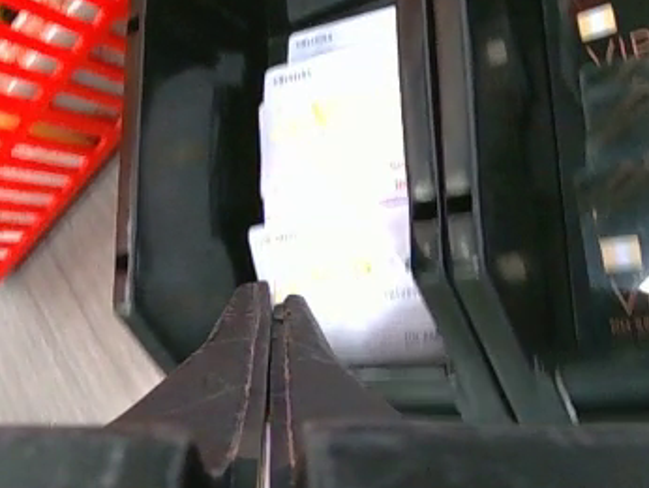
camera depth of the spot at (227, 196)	29.0 cm
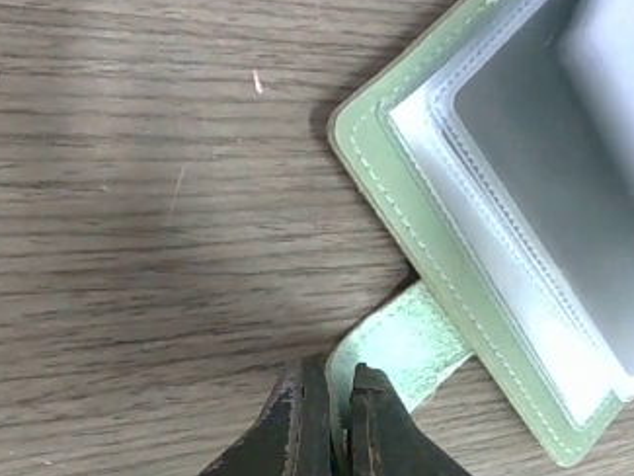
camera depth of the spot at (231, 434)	15.0 cm
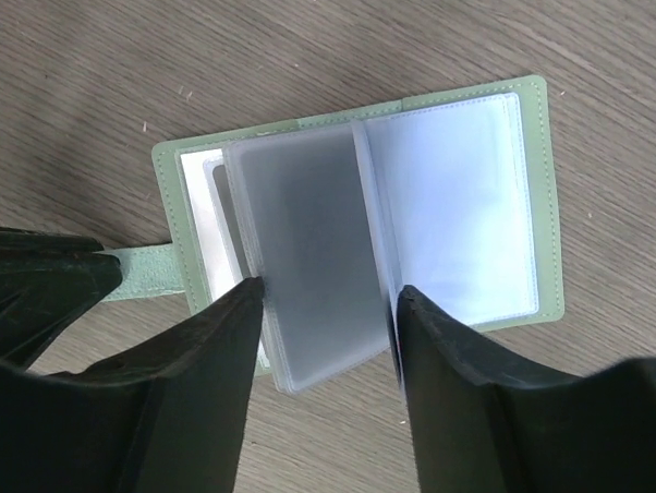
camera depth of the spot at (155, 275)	18.8 cm
